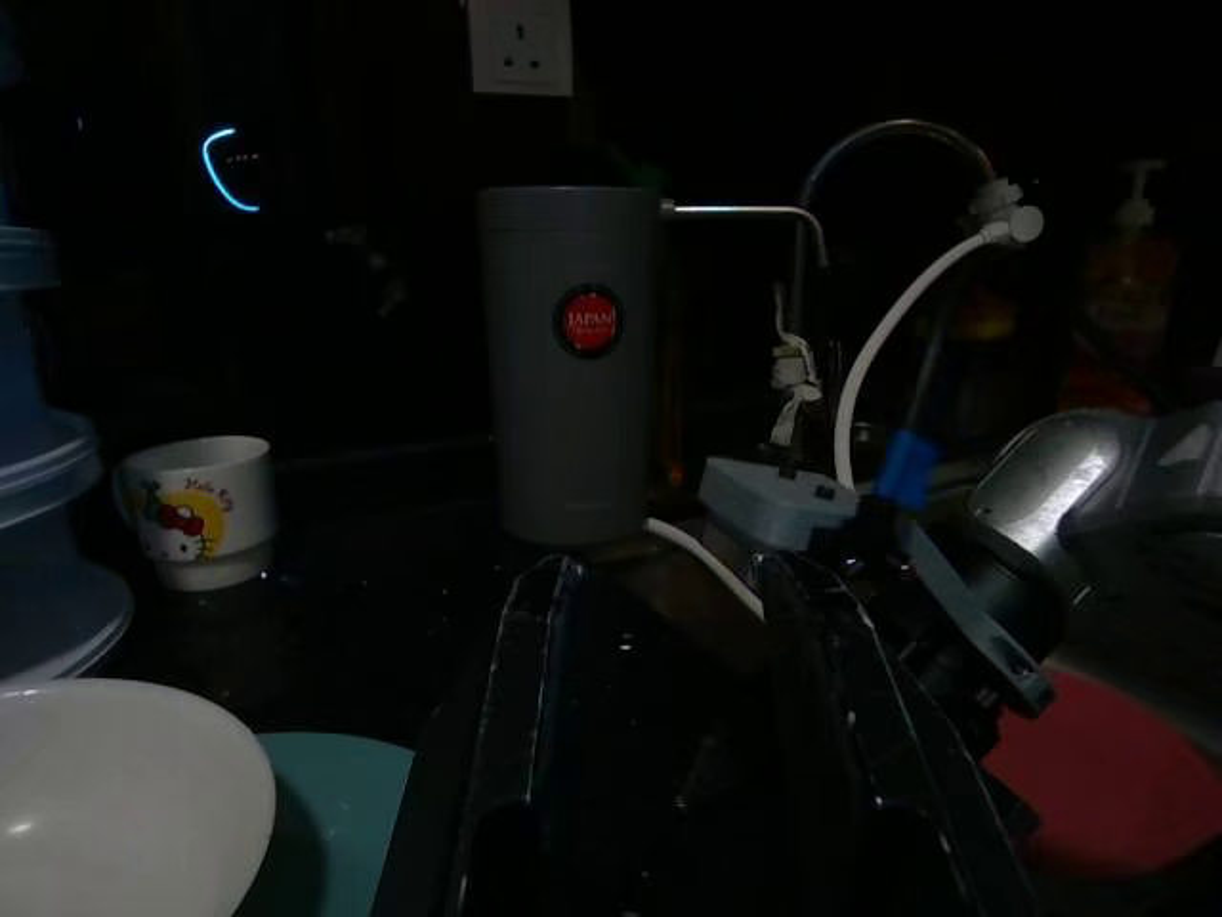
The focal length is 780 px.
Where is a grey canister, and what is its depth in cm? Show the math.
Location: (568, 384)
Edges: (489, 366), (652, 366)
Span in pixels = 652 - 489 = 163 px
True span: about 11.3 cm
Distance from the camera = focal length * true span / span in pixels = 780 * 11.3 / 163 = 54.1 cm
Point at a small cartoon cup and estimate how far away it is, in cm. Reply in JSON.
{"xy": [193, 512], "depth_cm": 46.8}
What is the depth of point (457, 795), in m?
0.067
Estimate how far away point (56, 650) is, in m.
0.385
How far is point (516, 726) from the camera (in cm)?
7.2
